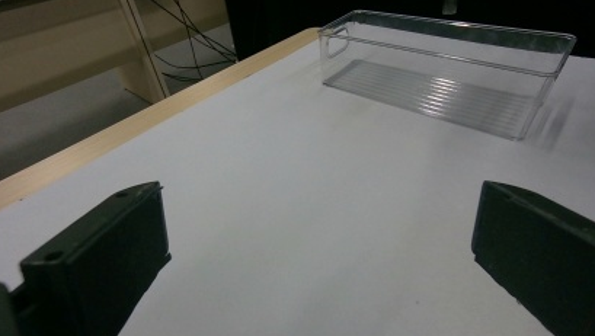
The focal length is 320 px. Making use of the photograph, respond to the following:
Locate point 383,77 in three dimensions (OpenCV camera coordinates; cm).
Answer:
(10.8, -11.4, 40.0)

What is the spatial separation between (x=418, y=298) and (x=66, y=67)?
1.659m

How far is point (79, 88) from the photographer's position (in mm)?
2109

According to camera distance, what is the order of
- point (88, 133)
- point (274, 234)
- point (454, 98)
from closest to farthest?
point (274, 234) < point (454, 98) < point (88, 133)

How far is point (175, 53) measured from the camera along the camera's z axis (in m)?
2.010

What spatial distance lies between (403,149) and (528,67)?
6.67 inches

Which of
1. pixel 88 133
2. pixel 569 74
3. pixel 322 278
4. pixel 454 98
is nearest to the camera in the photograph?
pixel 322 278

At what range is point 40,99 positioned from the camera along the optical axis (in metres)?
2.009

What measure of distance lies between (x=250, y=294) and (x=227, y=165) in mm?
151

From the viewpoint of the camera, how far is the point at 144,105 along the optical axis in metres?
1.850

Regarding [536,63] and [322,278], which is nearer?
[322,278]

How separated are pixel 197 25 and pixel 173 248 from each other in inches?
64.24

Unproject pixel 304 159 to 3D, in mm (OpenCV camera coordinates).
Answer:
(8, -9, 335)

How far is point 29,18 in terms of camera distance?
1.202 m

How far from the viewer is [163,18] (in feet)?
4.958

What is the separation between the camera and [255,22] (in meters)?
1.548

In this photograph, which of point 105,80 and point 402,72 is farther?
point 105,80

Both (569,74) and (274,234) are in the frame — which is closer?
(274,234)

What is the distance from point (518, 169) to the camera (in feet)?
0.977

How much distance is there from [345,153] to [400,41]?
0.197 m

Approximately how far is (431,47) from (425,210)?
0.240 meters

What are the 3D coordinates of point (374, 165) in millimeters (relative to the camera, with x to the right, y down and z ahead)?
(77, -3, 319)

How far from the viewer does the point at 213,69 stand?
6.537 ft
